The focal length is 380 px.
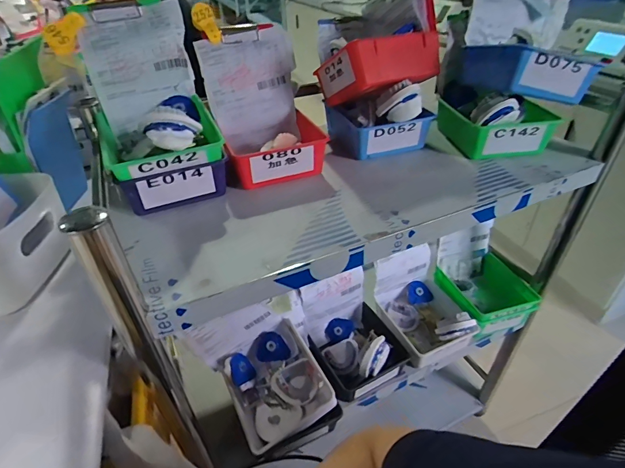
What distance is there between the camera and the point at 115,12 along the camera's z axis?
535 millimetres

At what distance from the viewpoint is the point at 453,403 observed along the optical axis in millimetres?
1118

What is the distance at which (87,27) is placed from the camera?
52.3cm

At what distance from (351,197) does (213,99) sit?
12.05 inches

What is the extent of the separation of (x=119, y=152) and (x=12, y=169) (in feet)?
0.57

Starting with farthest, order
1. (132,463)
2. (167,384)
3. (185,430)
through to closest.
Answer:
1. (185,430)
2. (167,384)
3. (132,463)

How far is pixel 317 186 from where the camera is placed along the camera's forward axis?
592 mm

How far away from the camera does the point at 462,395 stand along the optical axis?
3.618 feet

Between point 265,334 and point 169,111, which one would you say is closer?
point 169,111

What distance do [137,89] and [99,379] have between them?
0.42 metres

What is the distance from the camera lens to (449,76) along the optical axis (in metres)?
0.73

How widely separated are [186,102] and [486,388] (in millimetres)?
1079

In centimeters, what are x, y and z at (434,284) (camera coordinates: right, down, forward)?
(27.9, 11.6, 85.7)

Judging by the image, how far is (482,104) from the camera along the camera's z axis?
1.973 ft

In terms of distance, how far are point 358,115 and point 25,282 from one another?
0.56 meters

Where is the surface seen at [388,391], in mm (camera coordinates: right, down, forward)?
(152, 313, 748)

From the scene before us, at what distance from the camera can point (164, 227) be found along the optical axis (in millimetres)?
514

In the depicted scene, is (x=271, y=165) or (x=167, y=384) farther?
(x=271, y=165)

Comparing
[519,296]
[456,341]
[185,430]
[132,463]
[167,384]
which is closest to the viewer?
[132,463]

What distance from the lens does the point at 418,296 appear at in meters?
0.85

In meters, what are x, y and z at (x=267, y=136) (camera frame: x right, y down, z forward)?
(-0.085, -0.183, 0.705)

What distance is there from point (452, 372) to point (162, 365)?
38.16 inches

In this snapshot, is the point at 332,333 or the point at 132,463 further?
the point at 332,333
